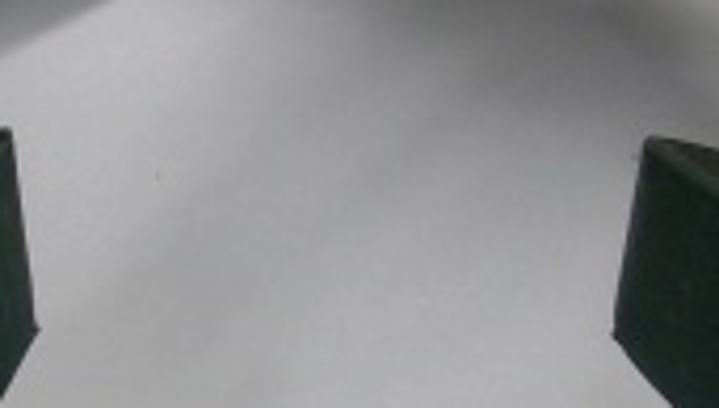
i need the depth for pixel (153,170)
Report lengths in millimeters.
206 millimeters
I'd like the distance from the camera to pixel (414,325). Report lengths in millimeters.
207 millimeters
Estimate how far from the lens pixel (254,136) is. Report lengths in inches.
8.7 inches
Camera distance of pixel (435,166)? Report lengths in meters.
0.236 meters
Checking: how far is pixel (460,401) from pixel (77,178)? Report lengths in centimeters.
9.7 centimeters
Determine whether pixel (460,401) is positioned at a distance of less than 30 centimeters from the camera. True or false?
true
